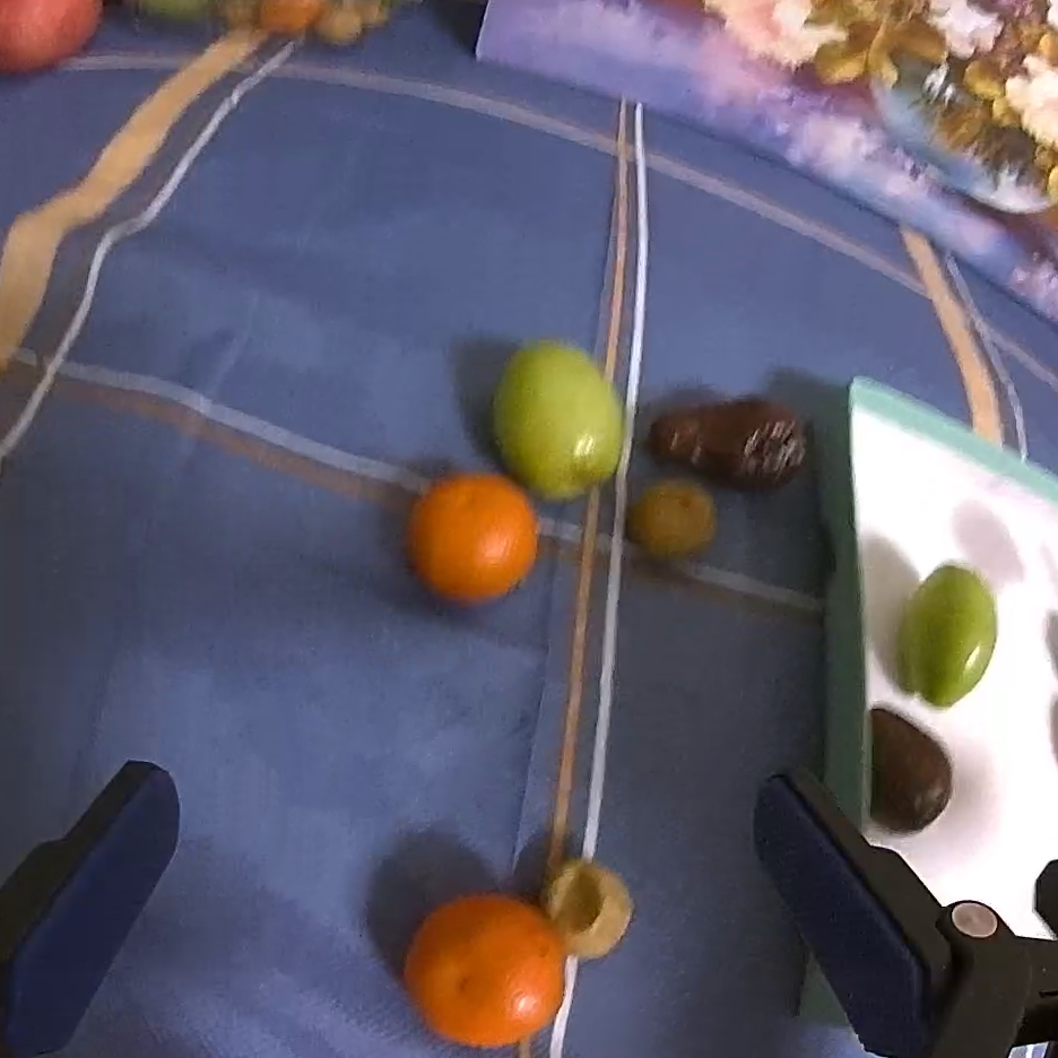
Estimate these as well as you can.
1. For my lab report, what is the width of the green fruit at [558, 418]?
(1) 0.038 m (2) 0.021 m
(1) 0.038 m
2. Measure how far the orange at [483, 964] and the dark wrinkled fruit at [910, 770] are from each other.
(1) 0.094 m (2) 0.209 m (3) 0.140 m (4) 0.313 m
(3) 0.140 m
